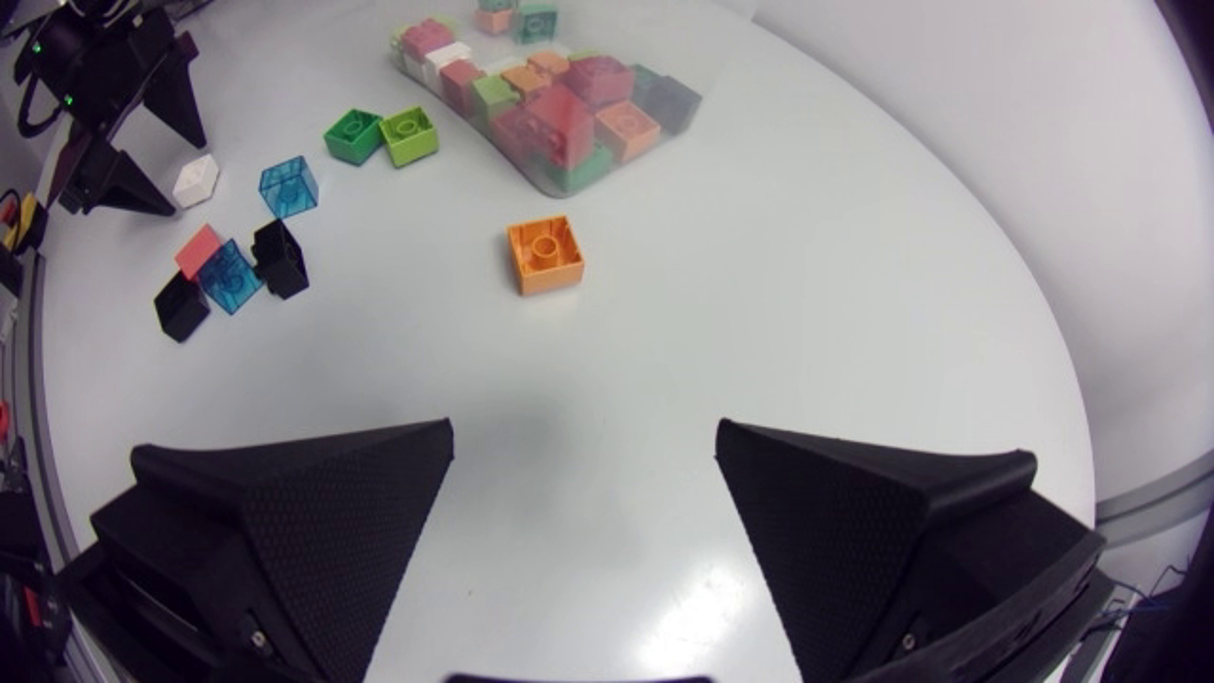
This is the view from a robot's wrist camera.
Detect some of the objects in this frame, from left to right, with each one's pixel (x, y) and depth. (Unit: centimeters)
- translucent blue toy brick: [226, 277]; 17.9 cm
- black toy brick: [279, 262]; 18.1 cm
- translucent blue toy brick: [289, 188]; 21.2 cm
- green toy brick: [355, 137]; 23.9 cm
- lime green toy brick: [410, 135]; 24.3 cm
- red toy brick: [418, 40]; 24.3 cm
- red toy brick: [456, 78]; 24.3 cm
- lime green toy brick: [492, 95]; 22.3 cm
- orange toy brick: [528, 82]; 18.9 cm
- green toy brick: [532, 23]; 15.4 cm
- orange toy brick: [547, 255]; 21.8 cm
- orange toy brick: [551, 63]; 16.8 cm
- red toy brick: [570, 128]; 19.5 cm
- clear plastic container: [573, 93]; 17.6 cm
- green toy brick: [592, 169]; 24.3 cm
- red toy brick: [600, 80]; 17.5 cm
- orange toy brick: [625, 128]; 22.9 cm
- black toy brick: [668, 101]; 23.5 cm

